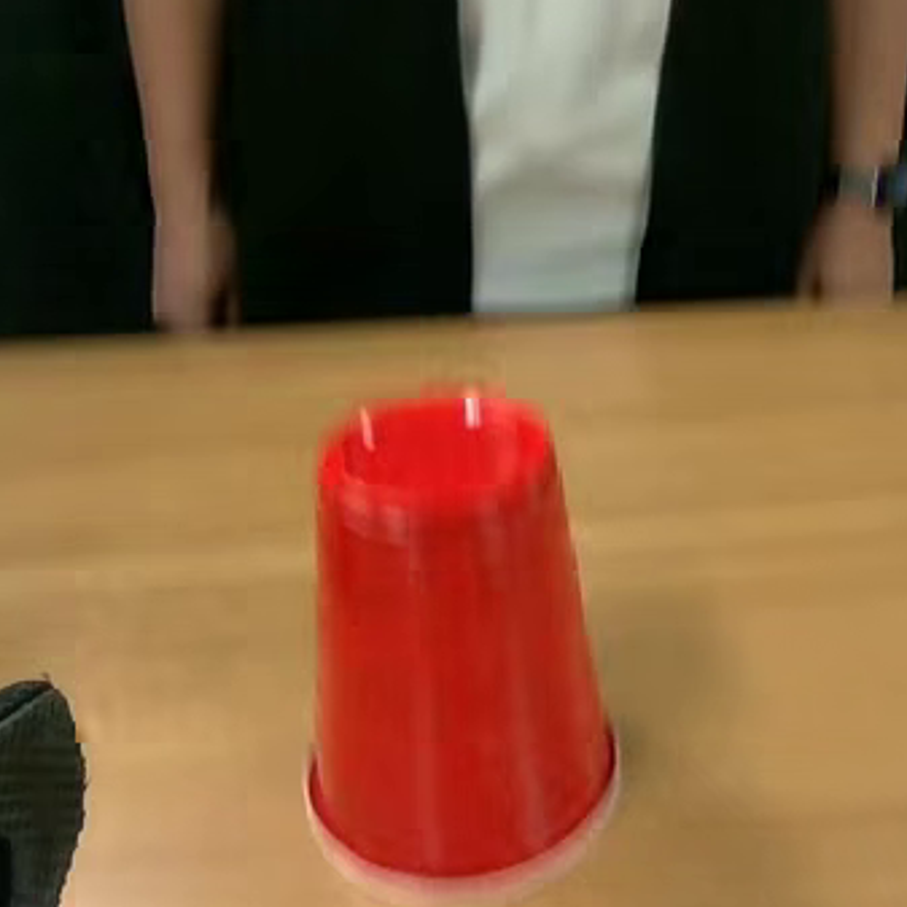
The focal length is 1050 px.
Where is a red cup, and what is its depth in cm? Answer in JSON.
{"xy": [464, 771], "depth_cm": 27.3}
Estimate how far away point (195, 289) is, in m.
0.657
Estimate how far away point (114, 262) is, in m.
0.737
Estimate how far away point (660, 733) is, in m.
0.334
